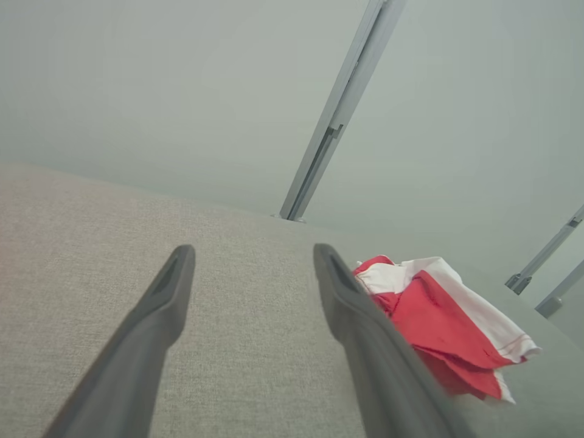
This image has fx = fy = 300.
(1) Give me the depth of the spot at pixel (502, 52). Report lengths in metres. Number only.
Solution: 0.733
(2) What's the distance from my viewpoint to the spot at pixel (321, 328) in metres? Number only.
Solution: 0.277
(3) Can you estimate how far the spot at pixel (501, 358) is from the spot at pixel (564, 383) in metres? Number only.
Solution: 0.225
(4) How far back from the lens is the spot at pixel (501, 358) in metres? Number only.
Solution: 0.251
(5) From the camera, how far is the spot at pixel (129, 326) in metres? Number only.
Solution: 0.068
